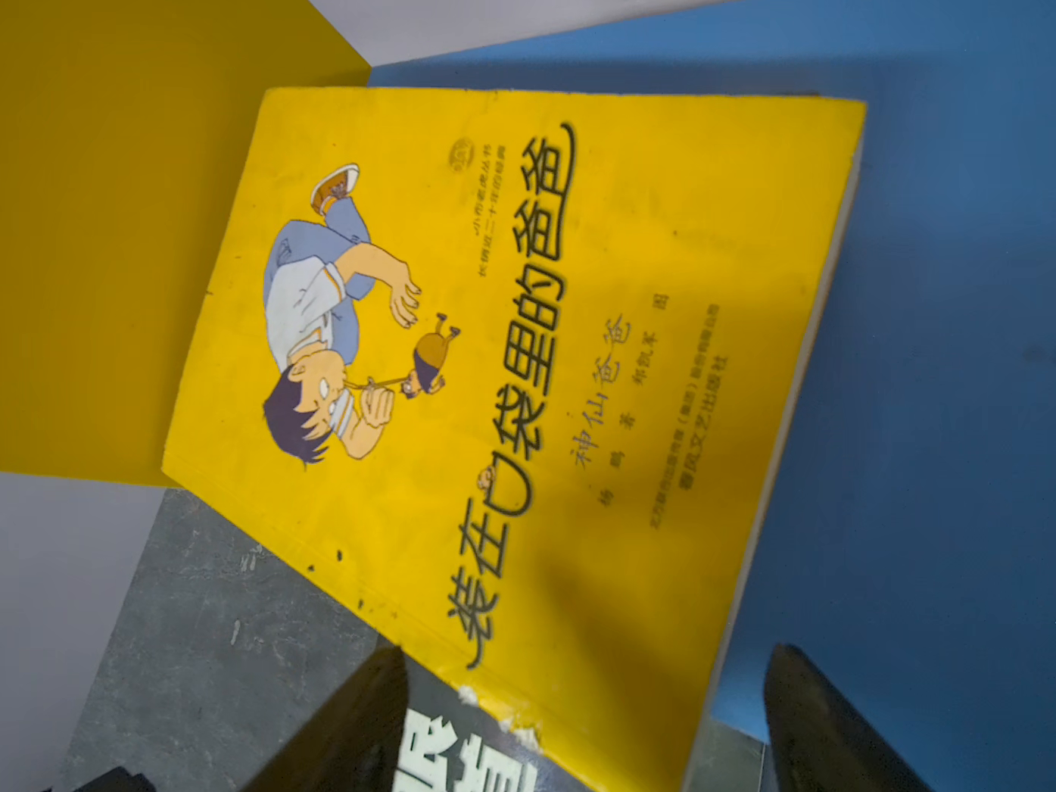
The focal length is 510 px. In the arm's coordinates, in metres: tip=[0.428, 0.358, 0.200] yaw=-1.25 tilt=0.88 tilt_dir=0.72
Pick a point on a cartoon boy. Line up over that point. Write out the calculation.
Cartoon boy: at (326, 265)
Where the gripper would land: (607, 667)
Offset right in the image: about -0.091 m
Offset up in the image: about 0.103 m
Image right, in the arm's axes = (cos(yaw), sin(yaw)) = (cos(-1.25), sin(-1.25)) = (0.315, -0.949)
Image up, in the arm's axes = (-sin(yaw), cos(yaw)) = (0.949, 0.315)
Move = offset right * image right + offset up * image up = -0.091 * (0.315, -0.949) + 0.103 * (0.949, 0.315) = (0.069, 0.119) m
Goal = tip + move = (0.428, 0.358) + (0.069, 0.119) = (0.497, 0.477) m
Length of the move = sqrt(0.069^2 + 0.119^2) = 0.138 m
Lined up to begin with (within 0.02 m)? 0.138 >= 0.02, so no
